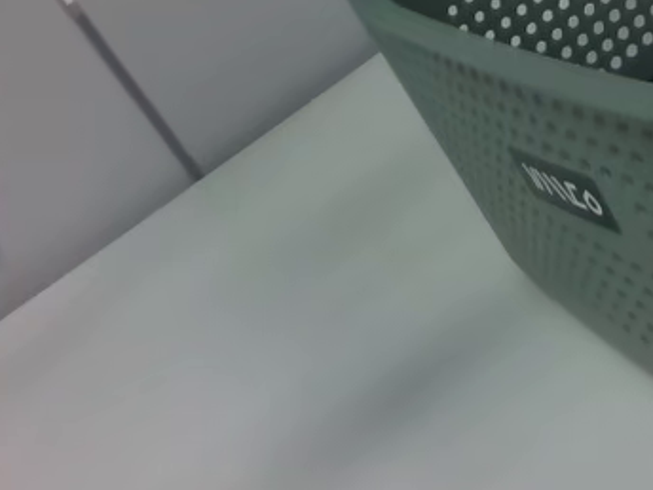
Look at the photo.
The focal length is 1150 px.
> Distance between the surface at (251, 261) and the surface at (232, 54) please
It comes to 20.0 centimeters.
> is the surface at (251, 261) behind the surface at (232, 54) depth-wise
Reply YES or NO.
NO
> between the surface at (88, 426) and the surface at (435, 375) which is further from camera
It's the surface at (88, 426).
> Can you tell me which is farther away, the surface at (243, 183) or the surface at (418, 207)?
That would be the surface at (243, 183).
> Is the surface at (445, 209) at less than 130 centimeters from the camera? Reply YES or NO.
YES
